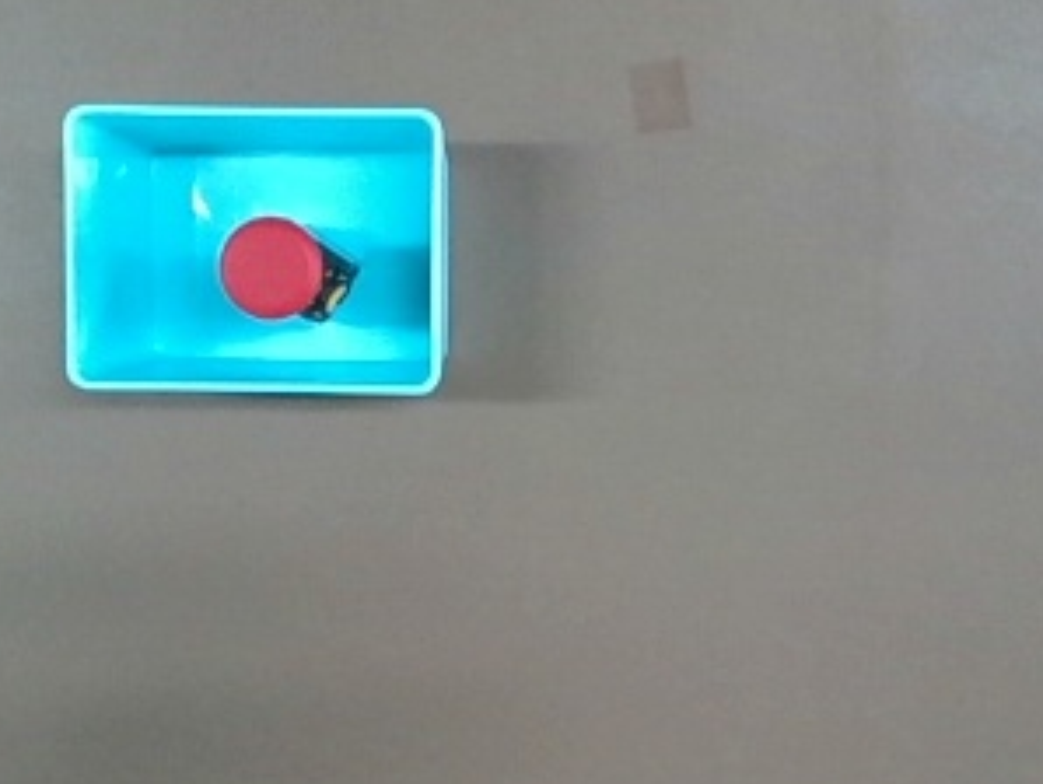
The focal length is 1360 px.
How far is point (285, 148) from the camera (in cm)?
56.4
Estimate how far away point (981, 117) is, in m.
0.582
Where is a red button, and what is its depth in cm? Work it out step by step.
Pixel: (271, 260)
Edge pixels: (222, 267), (323, 267)
Span in pixels = 323 − 222 = 101 px
Real span ≈ 3.8 cm
Depth = focal length × real span / span in pixels = 1360 × 3.8 / 101 = 51.2 cm
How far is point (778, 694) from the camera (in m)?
0.599
